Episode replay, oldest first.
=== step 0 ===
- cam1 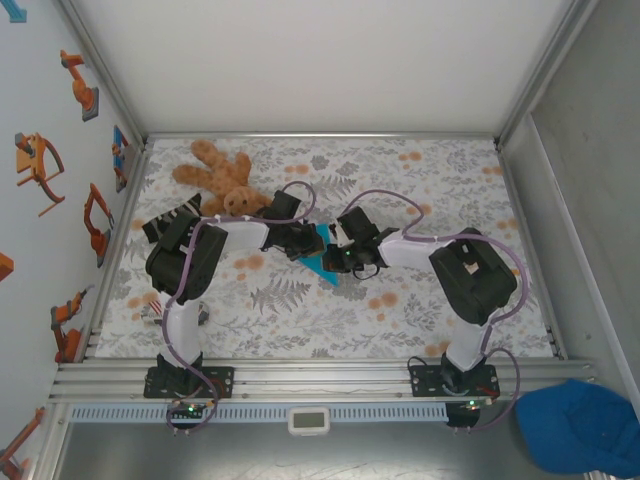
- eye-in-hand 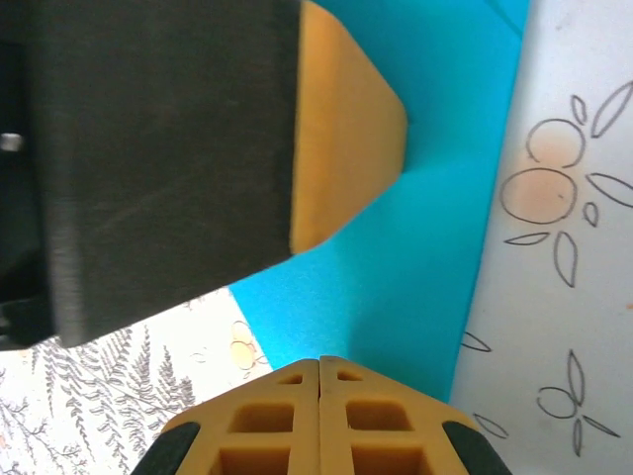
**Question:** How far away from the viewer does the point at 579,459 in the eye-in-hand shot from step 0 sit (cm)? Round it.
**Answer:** 8

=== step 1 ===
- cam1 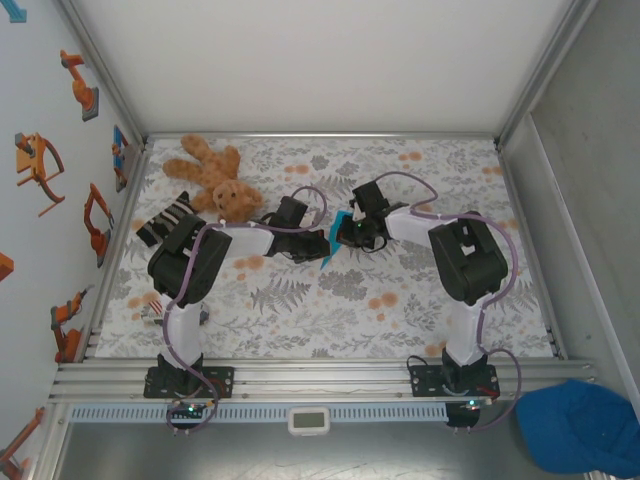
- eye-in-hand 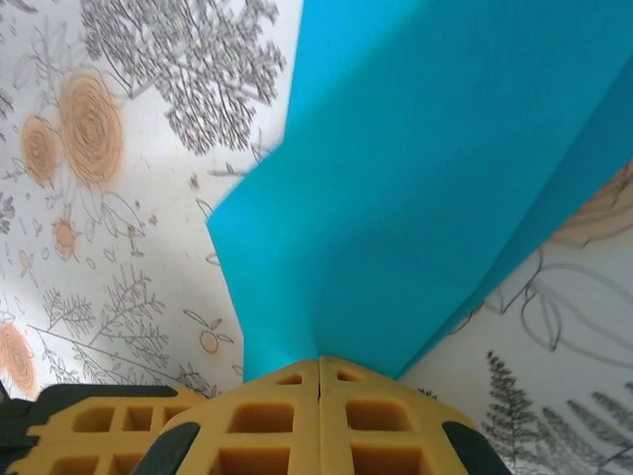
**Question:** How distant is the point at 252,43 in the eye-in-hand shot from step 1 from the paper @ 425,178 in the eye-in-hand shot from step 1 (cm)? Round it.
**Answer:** 6

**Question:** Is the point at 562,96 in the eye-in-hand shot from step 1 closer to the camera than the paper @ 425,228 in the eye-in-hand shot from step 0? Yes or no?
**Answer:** Yes

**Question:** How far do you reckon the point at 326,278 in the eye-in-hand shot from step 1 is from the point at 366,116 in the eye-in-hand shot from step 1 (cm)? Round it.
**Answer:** 4

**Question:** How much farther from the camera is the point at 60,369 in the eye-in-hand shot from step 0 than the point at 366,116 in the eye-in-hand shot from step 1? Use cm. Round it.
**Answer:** 12

